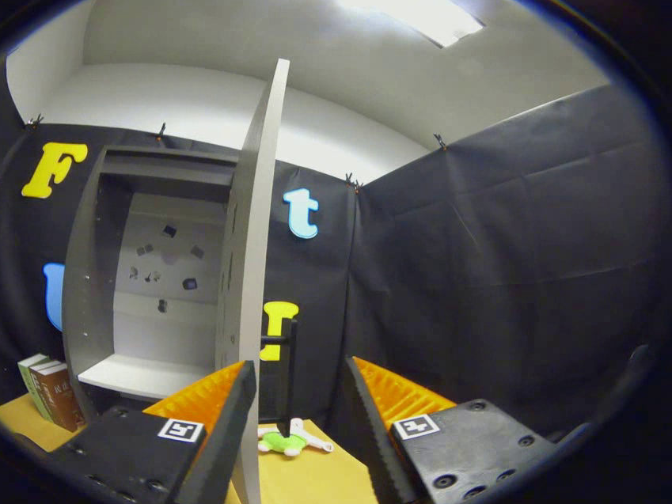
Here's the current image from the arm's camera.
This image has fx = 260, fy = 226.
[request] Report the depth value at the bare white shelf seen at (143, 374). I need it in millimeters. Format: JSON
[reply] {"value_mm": 452}
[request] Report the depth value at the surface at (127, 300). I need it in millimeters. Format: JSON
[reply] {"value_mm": 582}
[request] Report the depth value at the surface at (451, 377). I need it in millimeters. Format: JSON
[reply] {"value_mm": 717}
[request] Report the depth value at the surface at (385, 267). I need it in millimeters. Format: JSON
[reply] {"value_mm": 1129}
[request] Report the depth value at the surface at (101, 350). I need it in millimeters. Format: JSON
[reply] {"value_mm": 432}
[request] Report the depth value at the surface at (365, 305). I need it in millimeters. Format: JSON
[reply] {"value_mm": 1170}
